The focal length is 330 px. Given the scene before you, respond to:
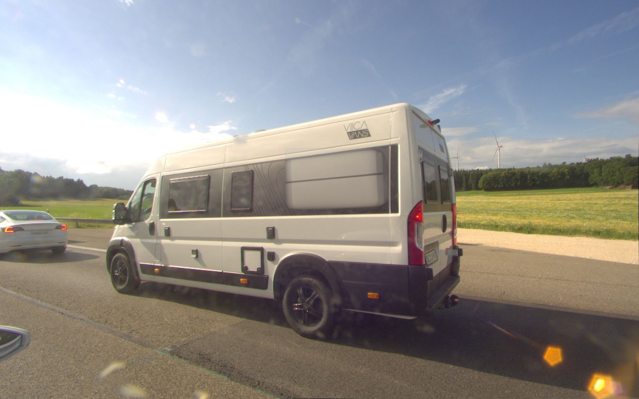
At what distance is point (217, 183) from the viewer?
4509 mm

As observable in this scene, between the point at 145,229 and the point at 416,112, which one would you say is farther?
the point at 145,229

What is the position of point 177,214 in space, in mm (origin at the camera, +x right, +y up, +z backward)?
(-2196, -137, -5047)

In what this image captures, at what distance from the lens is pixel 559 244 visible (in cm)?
1398

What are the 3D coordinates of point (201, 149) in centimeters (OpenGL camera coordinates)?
(-177, 80, -490)

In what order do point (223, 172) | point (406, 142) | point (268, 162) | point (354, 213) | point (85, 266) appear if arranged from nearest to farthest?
1. point (406, 142)
2. point (354, 213)
3. point (268, 162)
4. point (223, 172)
5. point (85, 266)

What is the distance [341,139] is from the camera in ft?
11.8

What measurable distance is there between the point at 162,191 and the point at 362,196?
352 centimetres

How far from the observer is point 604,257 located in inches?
408

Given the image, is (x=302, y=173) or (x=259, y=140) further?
(x=259, y=140)

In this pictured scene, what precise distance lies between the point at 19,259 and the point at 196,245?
337 inches

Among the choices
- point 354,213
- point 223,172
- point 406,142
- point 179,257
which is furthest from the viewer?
point 179,257

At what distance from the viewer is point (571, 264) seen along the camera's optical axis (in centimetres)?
887

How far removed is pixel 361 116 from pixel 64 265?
9083 millimetres

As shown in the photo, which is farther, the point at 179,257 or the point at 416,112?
the point at 179,257

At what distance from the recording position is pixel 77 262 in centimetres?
894

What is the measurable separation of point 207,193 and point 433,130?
3.17 m

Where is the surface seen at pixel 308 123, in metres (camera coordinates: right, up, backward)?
(-0.15, 0.95, -3.95)

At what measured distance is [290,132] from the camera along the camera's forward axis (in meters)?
4.02

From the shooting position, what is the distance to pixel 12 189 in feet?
57.4

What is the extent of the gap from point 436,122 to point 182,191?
4.19 meters

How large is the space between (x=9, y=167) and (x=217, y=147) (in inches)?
776

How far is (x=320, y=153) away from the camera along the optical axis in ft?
12.3
